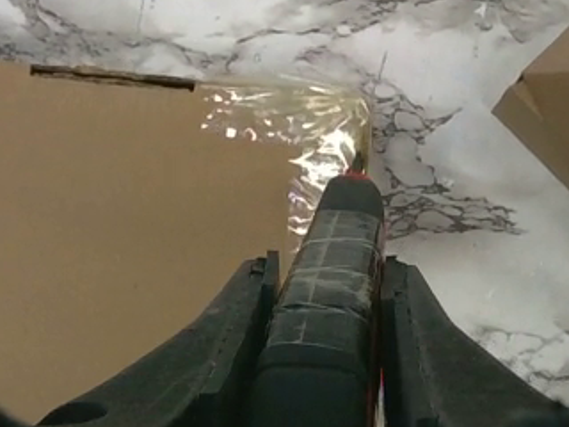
The estimated depth of pixel (553, 120) from the camera is 9 in.
Between pixel (191, 337) and pixel (507, 233), the nearer to the camera turns out to be pixel (191, 337).
The distance between the lens and pixel (498, 86) is 11 in.
The distance from the camera to pixel (208, 198) is 10 in.
Pixel (445, 379) has a depth from the camera of 3 in.
The range from the camera to pixel (544, 337) is 11 in.
